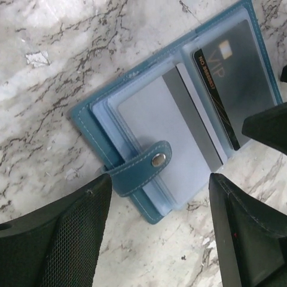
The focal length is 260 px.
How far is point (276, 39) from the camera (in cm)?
22.2
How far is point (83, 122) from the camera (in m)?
0.150
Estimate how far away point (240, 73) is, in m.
0.196
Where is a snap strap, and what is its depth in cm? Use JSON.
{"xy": [147, 167], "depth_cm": 15.8}
